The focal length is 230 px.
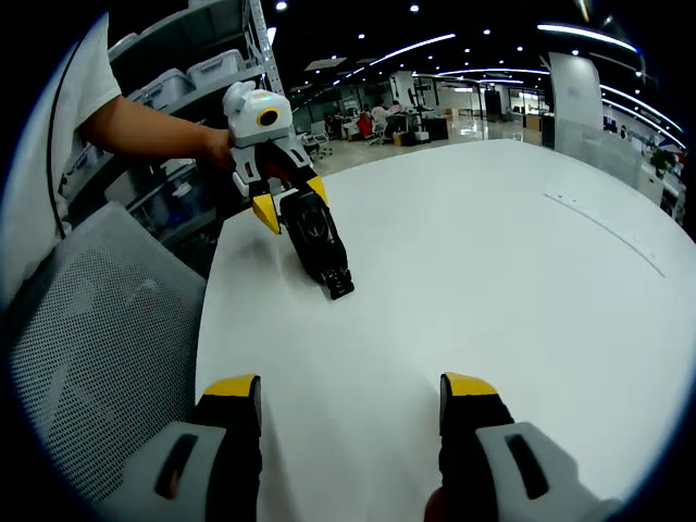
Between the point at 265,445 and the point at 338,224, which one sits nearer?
the point at 265,445

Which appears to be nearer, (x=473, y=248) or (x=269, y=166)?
(x=473, y=248)

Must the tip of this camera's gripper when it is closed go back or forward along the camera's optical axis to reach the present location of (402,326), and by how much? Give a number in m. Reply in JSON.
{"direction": "forward", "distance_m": 0.049}

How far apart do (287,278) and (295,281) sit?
0.013 metres

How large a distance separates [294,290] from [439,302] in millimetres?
146

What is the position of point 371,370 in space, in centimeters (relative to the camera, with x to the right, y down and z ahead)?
(1.3, 7.1, 15.2)

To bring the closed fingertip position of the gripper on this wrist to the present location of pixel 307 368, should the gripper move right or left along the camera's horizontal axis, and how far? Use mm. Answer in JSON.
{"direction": "left", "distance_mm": 38}

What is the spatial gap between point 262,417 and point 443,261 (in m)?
0.215

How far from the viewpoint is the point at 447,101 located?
4.470 metres

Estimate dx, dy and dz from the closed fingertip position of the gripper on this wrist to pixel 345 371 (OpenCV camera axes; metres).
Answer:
(-0.009, 0.012, 0.030)

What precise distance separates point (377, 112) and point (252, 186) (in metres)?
4.858

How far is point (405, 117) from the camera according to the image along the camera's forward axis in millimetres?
3591

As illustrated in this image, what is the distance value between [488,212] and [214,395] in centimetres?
35.1

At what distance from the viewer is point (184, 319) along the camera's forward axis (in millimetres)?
230

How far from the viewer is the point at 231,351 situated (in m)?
0.188

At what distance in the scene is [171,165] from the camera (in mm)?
1811

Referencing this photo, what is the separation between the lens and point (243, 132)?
213 millimetres

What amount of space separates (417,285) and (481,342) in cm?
8.0

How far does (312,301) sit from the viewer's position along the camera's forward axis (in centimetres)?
22.0

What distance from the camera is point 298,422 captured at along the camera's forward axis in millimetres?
128

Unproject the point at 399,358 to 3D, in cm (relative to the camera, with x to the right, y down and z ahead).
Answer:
(3.4, 6.3, 15.4)

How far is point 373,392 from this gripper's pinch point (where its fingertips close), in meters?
0.026

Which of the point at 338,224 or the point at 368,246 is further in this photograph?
the point at 338,224

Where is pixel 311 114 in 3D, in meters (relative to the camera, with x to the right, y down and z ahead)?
(-1.059, -4.032, 4.947)

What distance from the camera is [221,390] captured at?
80 mm

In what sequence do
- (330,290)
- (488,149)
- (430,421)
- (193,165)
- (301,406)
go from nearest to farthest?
(430,421), (301,406), (330,290), (488,149), (193,165)

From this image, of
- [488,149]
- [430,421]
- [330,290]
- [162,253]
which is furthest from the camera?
[488,149]
